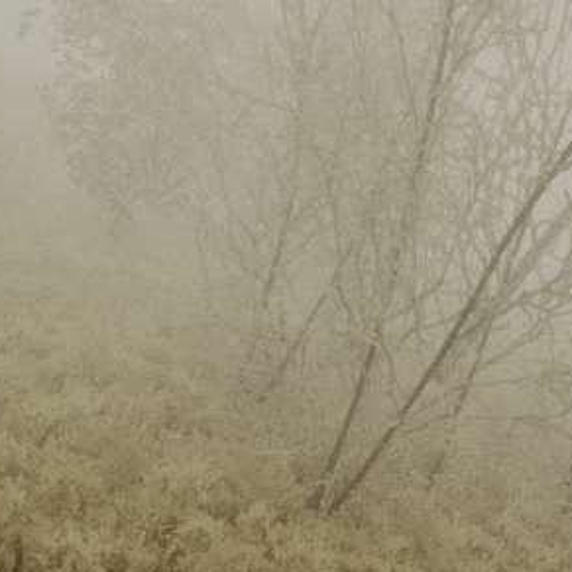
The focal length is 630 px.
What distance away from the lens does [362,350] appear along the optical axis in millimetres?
6844

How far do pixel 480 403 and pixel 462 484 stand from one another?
13.5 feet

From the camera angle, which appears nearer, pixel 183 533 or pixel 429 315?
pixel 183 533

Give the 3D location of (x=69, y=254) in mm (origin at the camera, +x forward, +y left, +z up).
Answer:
(13038, 3884, 484)

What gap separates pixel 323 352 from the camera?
12.5 metres

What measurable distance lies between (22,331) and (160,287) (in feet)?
11.3

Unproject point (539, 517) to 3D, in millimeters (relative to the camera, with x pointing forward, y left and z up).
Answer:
(8330, -3676, -3379)

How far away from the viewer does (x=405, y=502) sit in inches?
296

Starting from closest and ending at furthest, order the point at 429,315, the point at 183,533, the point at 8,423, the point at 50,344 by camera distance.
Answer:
the point at 183,533 → the point at 8,423 → the point at 50,344 → the point at 429,315

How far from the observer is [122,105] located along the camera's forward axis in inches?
591

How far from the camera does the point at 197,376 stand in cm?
1002

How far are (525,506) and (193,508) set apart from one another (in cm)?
378

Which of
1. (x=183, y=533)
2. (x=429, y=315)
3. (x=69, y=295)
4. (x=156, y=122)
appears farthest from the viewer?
(x=429, y=315)

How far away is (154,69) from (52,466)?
34.4 feet

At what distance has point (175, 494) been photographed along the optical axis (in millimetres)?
7114

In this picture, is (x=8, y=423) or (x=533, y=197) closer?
(x=533, y=197)

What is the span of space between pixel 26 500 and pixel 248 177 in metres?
14.8

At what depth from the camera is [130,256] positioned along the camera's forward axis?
1393cm

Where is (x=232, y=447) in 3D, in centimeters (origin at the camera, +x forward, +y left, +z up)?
(801, 62, -205)

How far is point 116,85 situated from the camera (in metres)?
14.4

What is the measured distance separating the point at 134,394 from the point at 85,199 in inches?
418

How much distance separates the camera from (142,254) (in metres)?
15.0

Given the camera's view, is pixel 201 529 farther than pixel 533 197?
Yes
